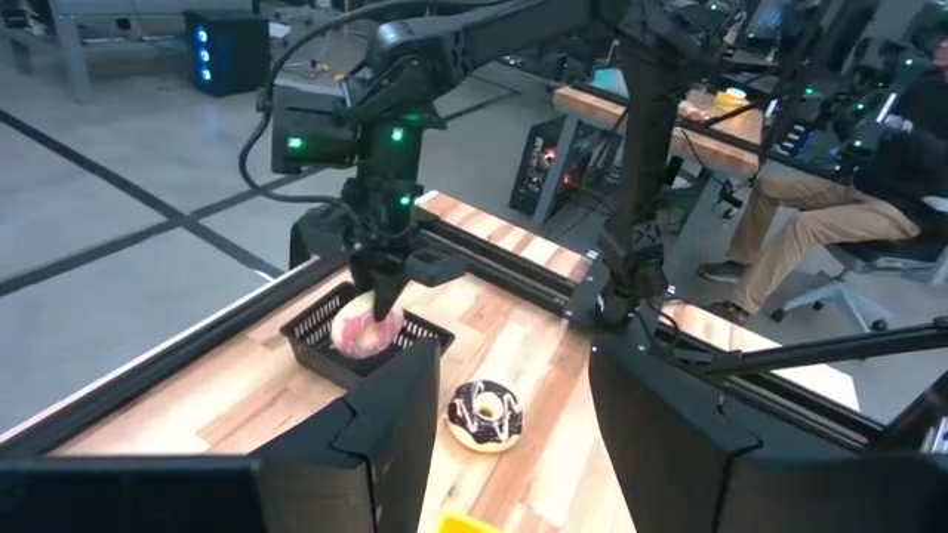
the donut located at 485,413 / the black basket located at 307,330 distance - 0.217 m
the donut located at 485,413 est. width - 0.079 m
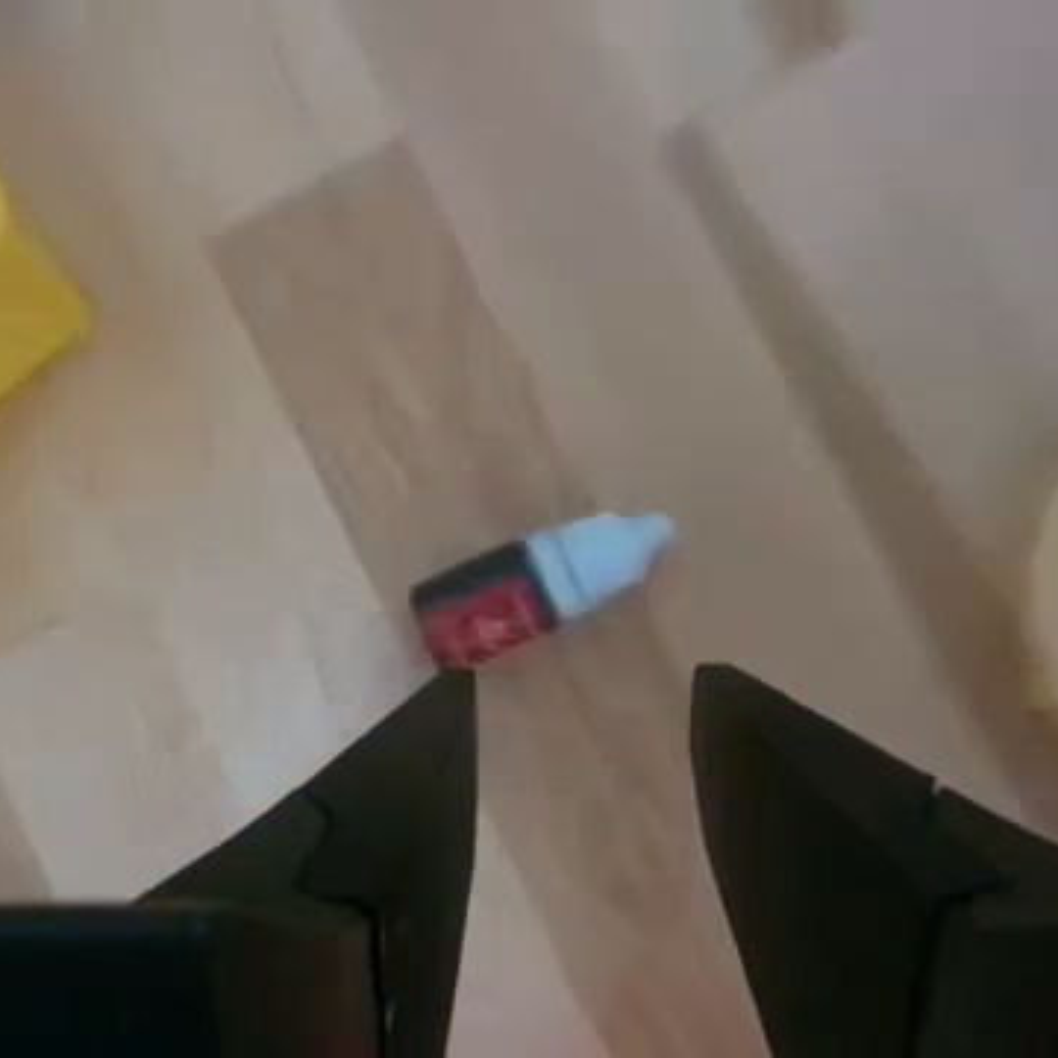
the small bottle located at 506,598 est. width - 0.017 m
